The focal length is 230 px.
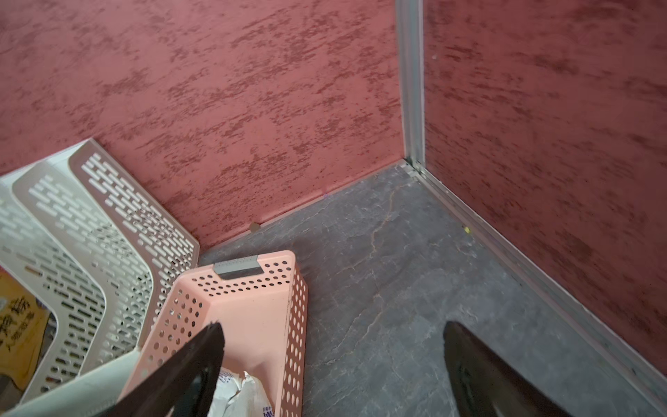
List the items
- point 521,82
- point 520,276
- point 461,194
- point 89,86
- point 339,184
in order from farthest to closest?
point 339,184
point 461,194
point 89,86
point 520,276
point 521,82

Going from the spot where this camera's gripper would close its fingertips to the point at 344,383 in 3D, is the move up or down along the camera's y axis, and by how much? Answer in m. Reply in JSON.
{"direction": "down", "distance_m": 0.159}

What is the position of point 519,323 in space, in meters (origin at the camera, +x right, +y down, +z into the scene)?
(0.233, 0.136, 0.285)

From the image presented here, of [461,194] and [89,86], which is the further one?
[461,194]

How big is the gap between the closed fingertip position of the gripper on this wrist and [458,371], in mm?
42

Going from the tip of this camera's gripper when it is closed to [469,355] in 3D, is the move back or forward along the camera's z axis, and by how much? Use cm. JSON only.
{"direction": "back", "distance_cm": 2.0}

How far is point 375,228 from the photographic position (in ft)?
1.454

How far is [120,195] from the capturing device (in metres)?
0.381

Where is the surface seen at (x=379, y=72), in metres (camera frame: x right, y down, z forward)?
(0.098, -0.239, 0.456)

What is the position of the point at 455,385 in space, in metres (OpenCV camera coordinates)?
(0.045, 0.060, 0.083)

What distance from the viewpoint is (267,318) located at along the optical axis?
0.378 meters

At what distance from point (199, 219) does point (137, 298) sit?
174mm

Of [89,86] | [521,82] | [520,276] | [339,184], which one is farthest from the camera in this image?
[339,184]

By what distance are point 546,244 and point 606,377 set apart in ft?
0.494

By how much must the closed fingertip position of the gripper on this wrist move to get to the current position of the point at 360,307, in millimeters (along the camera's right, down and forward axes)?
(42, 94, 257)

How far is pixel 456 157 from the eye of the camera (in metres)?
0.455

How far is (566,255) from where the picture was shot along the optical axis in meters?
0.313

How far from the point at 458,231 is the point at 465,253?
40mm

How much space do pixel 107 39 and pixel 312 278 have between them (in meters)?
0.438

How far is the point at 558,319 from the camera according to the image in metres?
0.276

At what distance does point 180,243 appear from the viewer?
0.482m

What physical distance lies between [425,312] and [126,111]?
0.534 metres

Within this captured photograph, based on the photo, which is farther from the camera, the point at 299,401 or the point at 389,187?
the point at 389,187

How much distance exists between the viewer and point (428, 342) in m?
0.298

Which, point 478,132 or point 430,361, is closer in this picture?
point 430,361

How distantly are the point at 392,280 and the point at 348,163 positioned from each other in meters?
0.281

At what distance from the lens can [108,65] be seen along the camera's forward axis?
33.4cm
